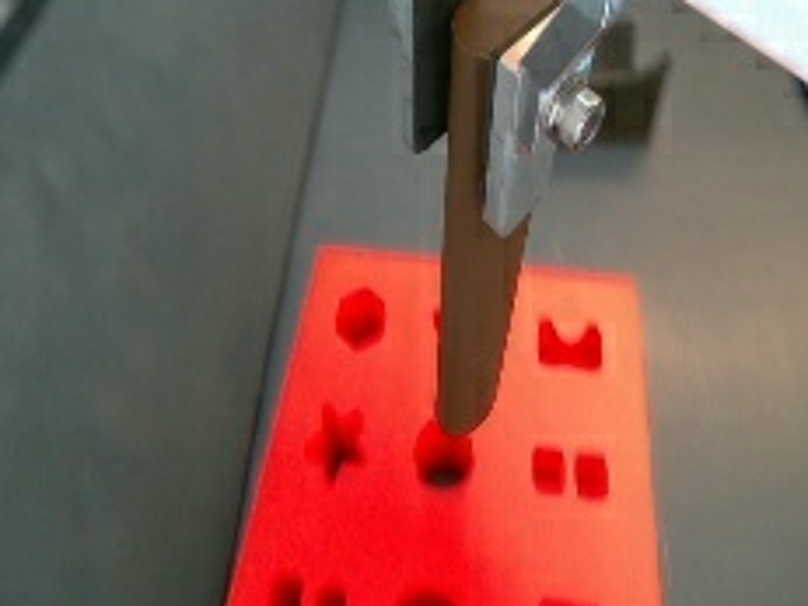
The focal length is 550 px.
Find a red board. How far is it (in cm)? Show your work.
Location: (390, 562)
Edges: (264, 481), (648, 481)
Apparent size = 648 - 264 = 384 px
Actual size ~ 22.6 cm
Distance = focal length * actual size / apparent size = 550 * 22.6 / 384 = 32.4 cm
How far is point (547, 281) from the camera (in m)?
0.387
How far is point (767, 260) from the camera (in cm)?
45.2
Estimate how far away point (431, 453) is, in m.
0.351
